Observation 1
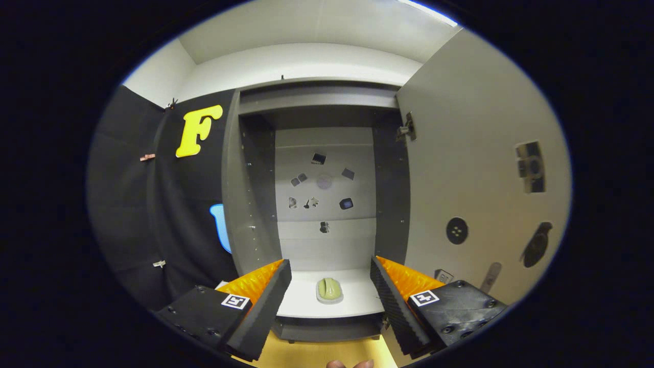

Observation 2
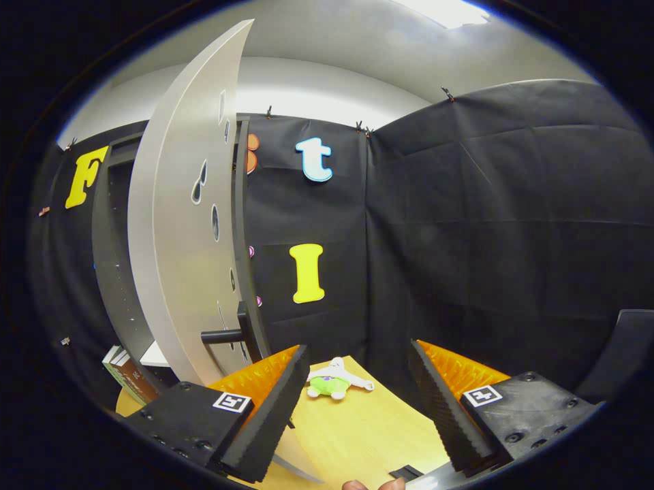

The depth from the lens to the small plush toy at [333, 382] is 25 inches.
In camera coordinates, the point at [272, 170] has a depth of 40 inches.
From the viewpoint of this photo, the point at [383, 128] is 44 inches away.
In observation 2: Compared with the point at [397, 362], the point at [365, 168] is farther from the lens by 8 inches.
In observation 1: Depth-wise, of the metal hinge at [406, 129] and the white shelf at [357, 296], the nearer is the metal hinge.
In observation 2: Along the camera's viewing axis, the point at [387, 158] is 44 inches out.
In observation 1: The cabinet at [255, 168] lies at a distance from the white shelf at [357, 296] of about 21 inches.
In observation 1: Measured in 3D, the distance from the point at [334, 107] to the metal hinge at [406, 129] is 6 inches.
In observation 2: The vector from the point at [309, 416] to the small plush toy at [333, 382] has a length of 7 inches.
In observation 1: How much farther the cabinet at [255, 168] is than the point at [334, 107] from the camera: 3 inches.
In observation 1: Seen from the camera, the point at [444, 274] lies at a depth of 7 inches.
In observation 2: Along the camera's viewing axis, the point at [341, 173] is 47 inches out.
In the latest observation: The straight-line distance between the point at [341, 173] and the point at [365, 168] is 7 inches.
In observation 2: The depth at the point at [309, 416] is 20 inches.
